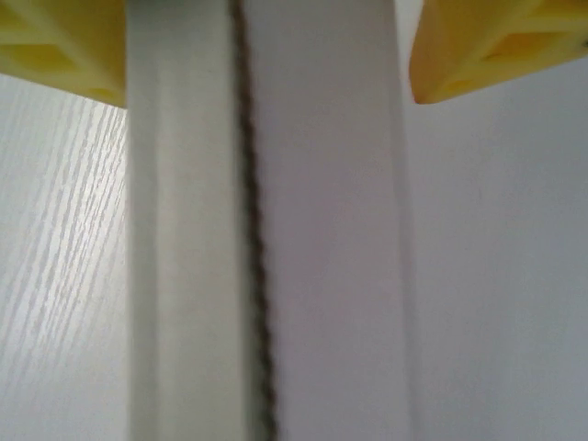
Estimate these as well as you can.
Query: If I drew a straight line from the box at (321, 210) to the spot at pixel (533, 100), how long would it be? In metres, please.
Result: 0.109
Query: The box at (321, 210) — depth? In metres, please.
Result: 0.148
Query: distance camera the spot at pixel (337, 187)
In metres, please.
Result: 0.149
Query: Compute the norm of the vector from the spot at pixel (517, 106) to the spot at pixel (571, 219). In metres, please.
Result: 0.055
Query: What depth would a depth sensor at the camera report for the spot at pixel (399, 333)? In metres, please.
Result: 0.149
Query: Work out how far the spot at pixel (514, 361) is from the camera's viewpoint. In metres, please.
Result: 0.150
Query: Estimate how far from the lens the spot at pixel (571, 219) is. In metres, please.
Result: 0.155
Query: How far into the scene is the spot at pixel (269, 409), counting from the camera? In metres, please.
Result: 0.141
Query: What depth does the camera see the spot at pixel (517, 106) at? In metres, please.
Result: 0.159
